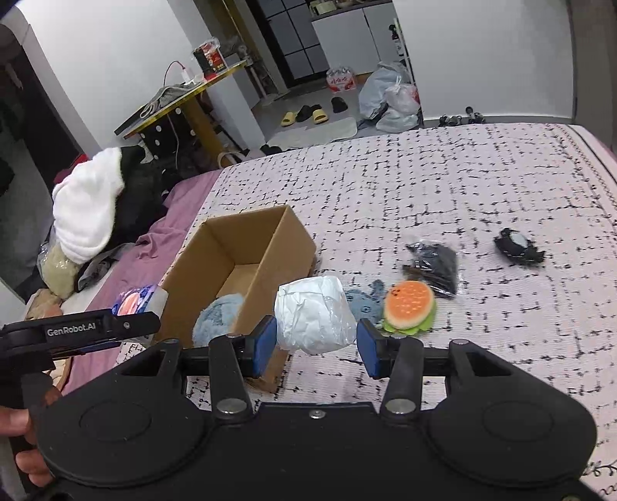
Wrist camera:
camera-to-point at column 509, row 339 distance: 9.1 in
real distance the point at column 263, row 237 to the point at column 268, row 269: 4.5 in
straight-line distance the bedspread at column 482, row 185 to the point at column 509, row 339: 9.8 in
the bedspread at column 482, row 185 camera distance: 14.9 in
lens-to-point at column 146, row 281 distance: 21.7 in
